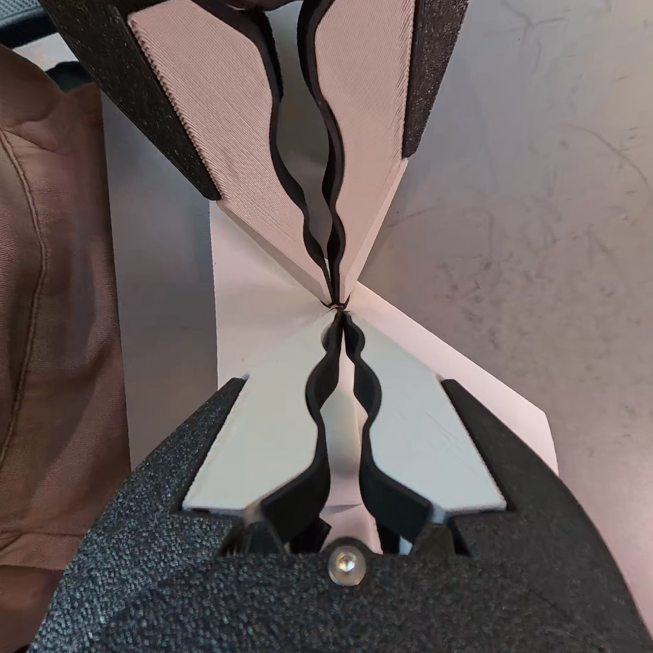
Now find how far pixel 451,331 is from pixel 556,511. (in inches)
4 inches.
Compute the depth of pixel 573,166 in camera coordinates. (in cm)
14 centimeters.
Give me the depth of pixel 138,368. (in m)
0.17 meters.
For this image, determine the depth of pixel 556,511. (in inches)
2 inches.
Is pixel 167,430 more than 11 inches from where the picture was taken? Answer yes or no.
No.
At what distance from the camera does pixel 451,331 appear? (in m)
0.15 meters.
